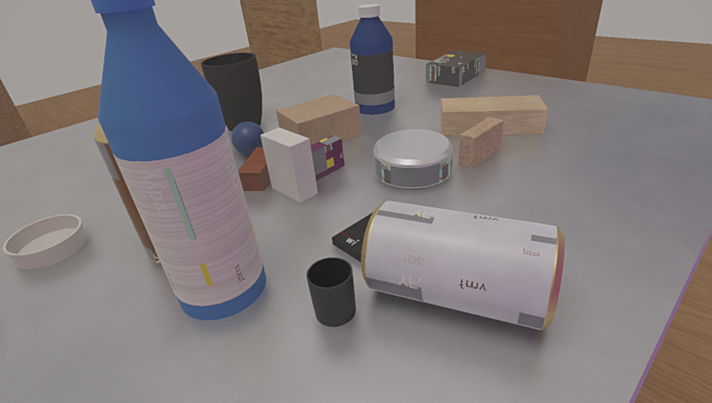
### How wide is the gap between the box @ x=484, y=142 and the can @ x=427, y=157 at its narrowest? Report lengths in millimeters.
Roughly 11 millimetres

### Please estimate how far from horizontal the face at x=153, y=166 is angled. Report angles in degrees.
Roughly 90 degrees

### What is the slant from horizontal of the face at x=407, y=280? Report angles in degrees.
Roughly 86 degrees

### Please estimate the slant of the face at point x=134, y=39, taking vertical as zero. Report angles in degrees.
Roughly 26 degrees

